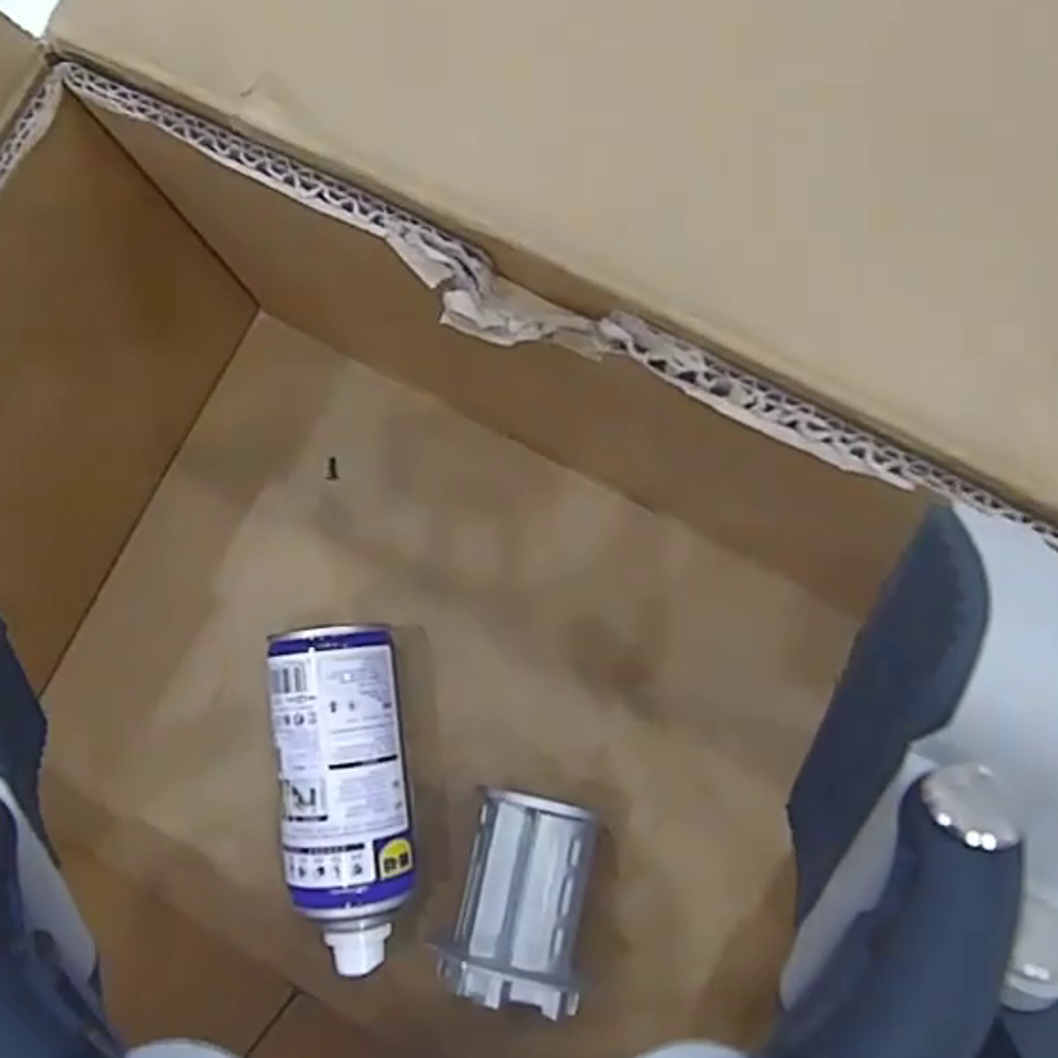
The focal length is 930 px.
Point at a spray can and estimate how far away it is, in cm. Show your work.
Position in the image: (339, 786)
Opposite edges: (332, 626), (356, 977)
Size in the image = √((356 − 332)² + (977 − 626)²) = 352 px
Real size ≈ 11.4 cm
Distance = focal length × real size / size in the image = 930 × 11.4 / 352 = 30.1 cm
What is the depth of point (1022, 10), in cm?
18.1
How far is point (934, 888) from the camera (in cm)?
6.9
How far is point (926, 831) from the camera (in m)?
0.07
